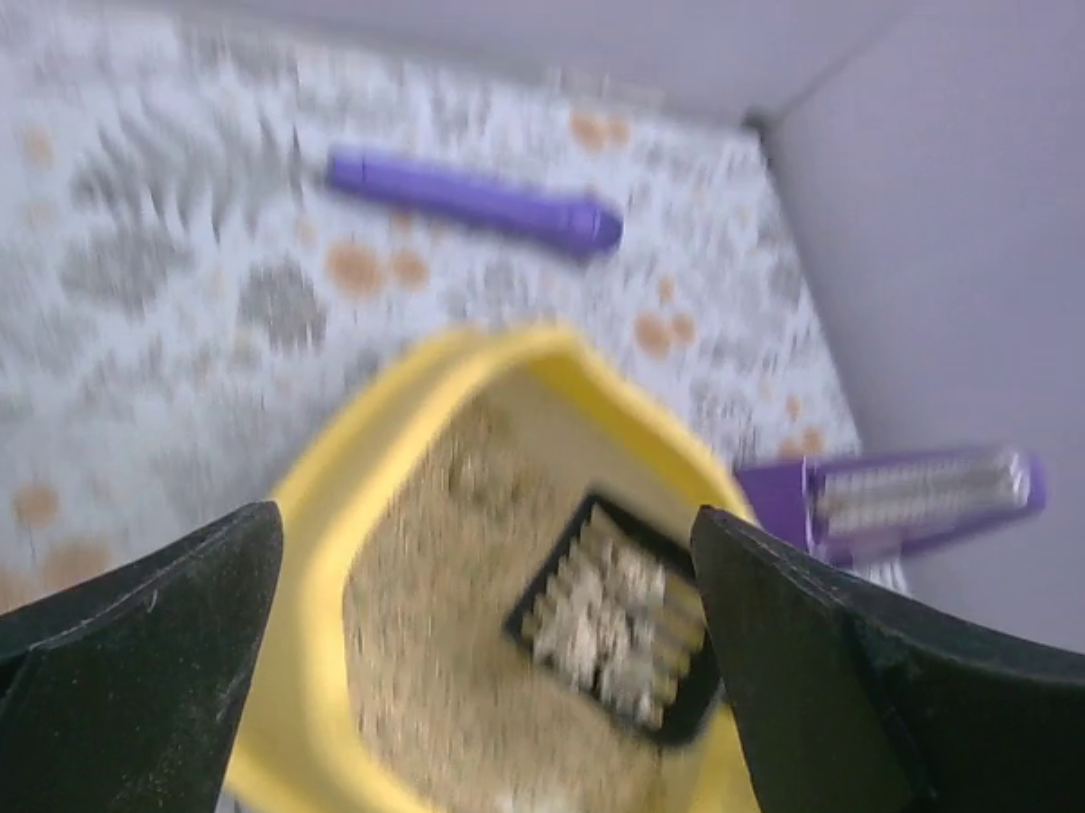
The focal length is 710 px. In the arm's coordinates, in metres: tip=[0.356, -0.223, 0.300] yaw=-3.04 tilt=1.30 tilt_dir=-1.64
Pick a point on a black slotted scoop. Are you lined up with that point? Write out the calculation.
Black slotted scoop: pixel (610, 613)
Spot straight below the gripper: (298, 604)
Error right in the picture: about 0.170 m
Error up in the picture: about 0.011 m
Picture right, in the arm's axes = (cos(yaw), sin(yaw)) = (cos(-3.04), sin(-3.04)) = (-0.995, -0.101)
Picture up, in the arm's axes = (-sin(yaw), cos(yaw)) = (0.101, -0.995)
Move = error right * picture right + error up * picture up = 0.170 * (-0.995, -0.101) + 0.011 * (0.101, -0.995) = (-0.168, -0.028) m
Target = tip + move = (0.356, -0.223) + (-0.168, -0.028) = (0.188, -0.251) m
Length of the move = sqrt((-0.168)^2 + (-0.028)^2) = 0.170 m
Lined up (within 0.02 m)? 0.170 >= 0.02, so no
